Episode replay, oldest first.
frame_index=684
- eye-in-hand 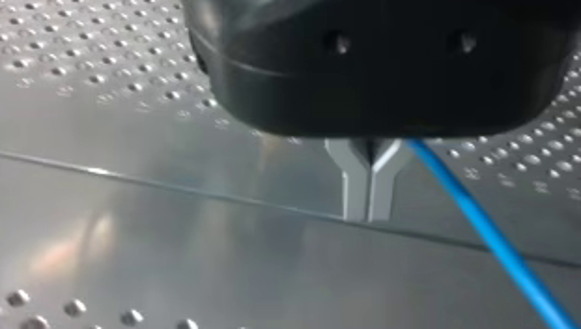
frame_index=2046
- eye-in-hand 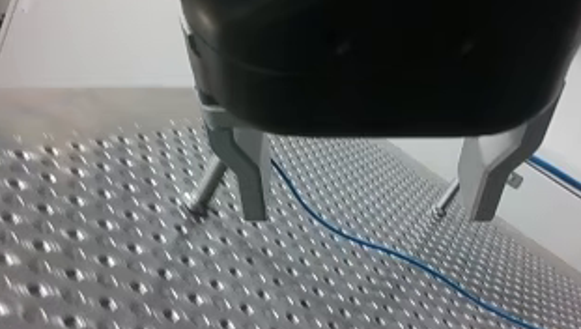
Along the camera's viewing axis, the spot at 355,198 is 0.514 m out.
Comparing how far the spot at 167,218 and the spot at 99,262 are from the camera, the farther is the spot at 167,218.
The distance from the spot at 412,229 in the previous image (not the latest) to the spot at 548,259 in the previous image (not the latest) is 0.068 m.
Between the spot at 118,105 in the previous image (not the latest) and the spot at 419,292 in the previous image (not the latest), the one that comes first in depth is the spot at 419,292 in the previous image (not the latest).
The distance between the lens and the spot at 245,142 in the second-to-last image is 0.296 m.
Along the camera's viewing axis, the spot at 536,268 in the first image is 0.262 m out.
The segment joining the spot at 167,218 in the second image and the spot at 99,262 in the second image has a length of 0.065 m.
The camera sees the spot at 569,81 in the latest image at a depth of 1.295 m.
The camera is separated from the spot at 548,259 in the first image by 0.268 m.
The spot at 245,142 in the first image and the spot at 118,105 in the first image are 0.068 m apart.
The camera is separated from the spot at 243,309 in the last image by 0.294 m.
